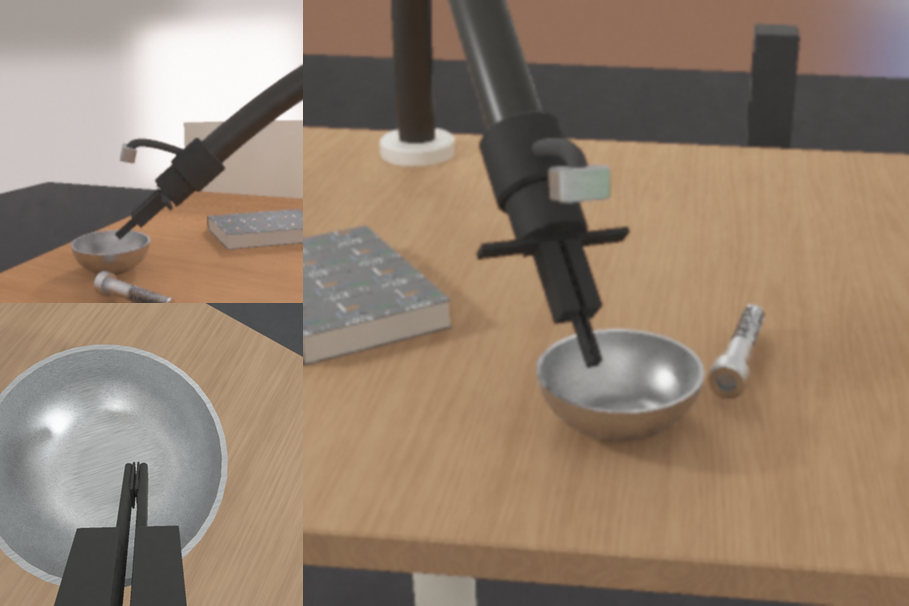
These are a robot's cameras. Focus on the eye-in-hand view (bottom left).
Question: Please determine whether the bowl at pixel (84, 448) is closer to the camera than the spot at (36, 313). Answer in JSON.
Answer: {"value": true}

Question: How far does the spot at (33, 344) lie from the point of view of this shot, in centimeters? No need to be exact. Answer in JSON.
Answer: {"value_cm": 19}

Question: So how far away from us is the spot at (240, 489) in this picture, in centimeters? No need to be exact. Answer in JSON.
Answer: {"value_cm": 17}

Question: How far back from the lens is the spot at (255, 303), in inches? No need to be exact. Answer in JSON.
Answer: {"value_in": 51}

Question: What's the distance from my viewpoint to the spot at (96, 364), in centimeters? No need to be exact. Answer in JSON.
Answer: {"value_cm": 15}

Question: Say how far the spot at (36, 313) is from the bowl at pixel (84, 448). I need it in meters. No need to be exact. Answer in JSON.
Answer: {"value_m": 0.12}

